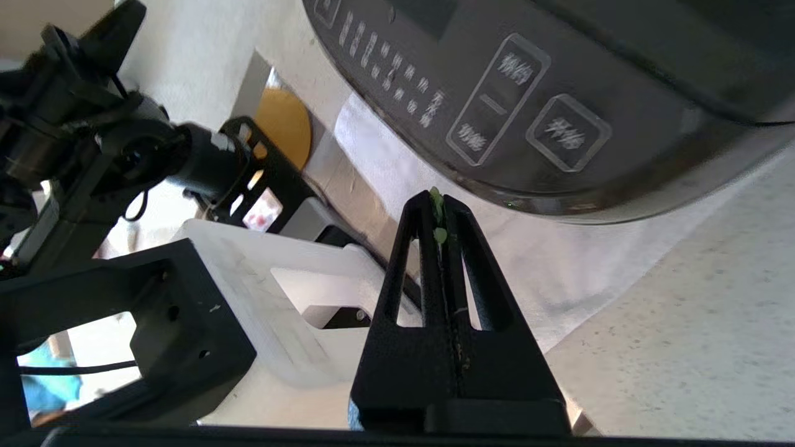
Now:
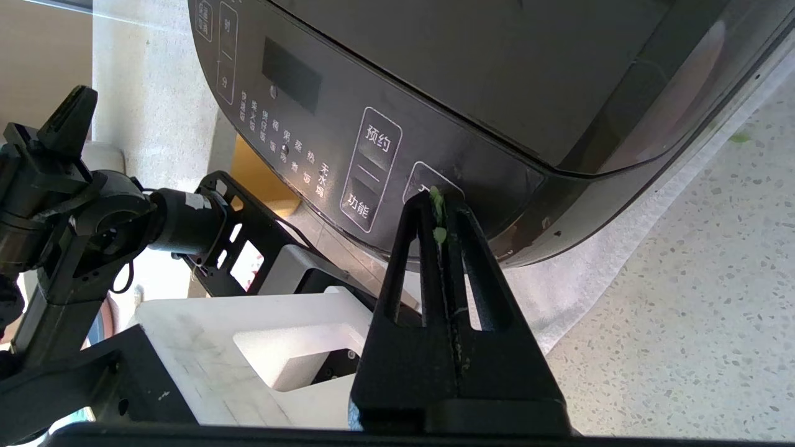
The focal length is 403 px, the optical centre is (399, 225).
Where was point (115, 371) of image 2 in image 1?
[163, 280]
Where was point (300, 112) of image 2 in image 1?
[421, 37]
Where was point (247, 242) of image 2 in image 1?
[266, 190]
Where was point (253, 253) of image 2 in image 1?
[269, 203]
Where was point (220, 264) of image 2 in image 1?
[233, 210]
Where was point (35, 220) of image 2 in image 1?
[63, 128]
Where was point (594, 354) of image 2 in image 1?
[614, 341]
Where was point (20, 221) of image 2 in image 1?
[48, 128]
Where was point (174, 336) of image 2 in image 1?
[221, 256]
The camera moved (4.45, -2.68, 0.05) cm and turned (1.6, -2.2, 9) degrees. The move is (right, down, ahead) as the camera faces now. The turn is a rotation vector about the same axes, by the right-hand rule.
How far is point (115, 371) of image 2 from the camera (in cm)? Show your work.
Same point in image 1: (163, 280)
Lens distortion: small
Corrected for the turn = (163, 280) rotated by (-1.6, 2.2, -9) degrees = (194, 325)
Disparity in x = 194 - 115 = 79 px
Pixels from centre = 194 - 399 = -205 px
Depth = (focal length * move right - pixels from centre * move ahead) / disparity = (403 * 4.45 - (-205) * 0.05) / 79 = (1793.35 - (-10.25)) / 79 = 1803.6 / 79 = 22.8 cm
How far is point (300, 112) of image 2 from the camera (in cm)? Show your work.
Same point in image 1: (421, 37)
Lens distortion: small
Corrected for the turn = (421, 37) rotated by (-1.6, 2.2, -9) degrees = (408, 48)
Disparity in x = 408 - 300 = 108 px
Pixels from centre = 408 - 399 = 9 px
Depth = (focal length * move right - pixels from centre * move ahead) / disparity = (403 * 4.45 - 9 * 0.05) / 108 = (1793.35 - 0.45) / 108 = 1792.9 / 108 = 16.6 cm
